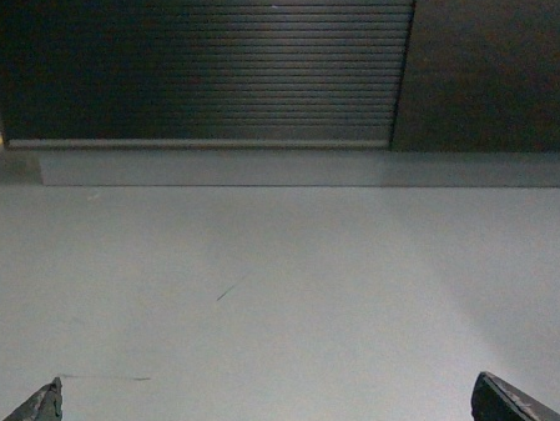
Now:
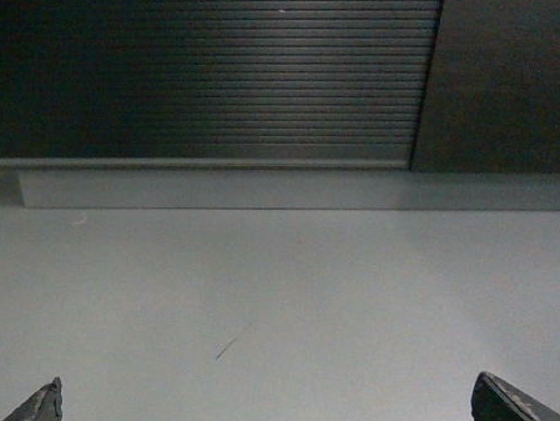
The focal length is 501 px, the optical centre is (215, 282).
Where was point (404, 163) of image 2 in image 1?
[386, 142]
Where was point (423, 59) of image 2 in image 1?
[400, 49]
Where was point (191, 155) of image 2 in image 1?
[194, 136]
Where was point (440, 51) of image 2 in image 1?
[416, 42]
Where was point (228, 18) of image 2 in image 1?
[227, 12]
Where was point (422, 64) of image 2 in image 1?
[399, 53]
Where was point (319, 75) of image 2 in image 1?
[309, 64]
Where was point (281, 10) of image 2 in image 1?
[271, 6]
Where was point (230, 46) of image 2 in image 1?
[229, 38]
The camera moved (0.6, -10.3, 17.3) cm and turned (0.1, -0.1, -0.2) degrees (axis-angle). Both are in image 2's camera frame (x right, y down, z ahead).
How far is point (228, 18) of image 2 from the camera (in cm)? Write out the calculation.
Same point in image 1: (227, 12)
Lens distortion: small
With the camera's turn undone = (227, 12) rotated by (-0.1, 0.1, 0.2) degrees = (229, 13)
Shift in y = 13 − 18 = -5 px, too small to triangulate
Depth ≈ 133.0 cm
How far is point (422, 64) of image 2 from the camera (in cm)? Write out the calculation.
Same point in image 1: (399, 53)
Lens distortion: small
With the camera's turn undone = (399, 53) rotated by (-0.1, 0.1, 0.2) degrees = (401, 55)
Shift in x = 401 − 422 = -21 px
Pixels from centre = 401 − 215 = 186 px
Depth = (focal length × move right − pixels from centre × move ahead) / shift = (501 × 0.6 − 186 × 17.3) / (-21) = (300.6 − 3217.8) / (-21) = -2917.2 / (-21) = 138.9 cm
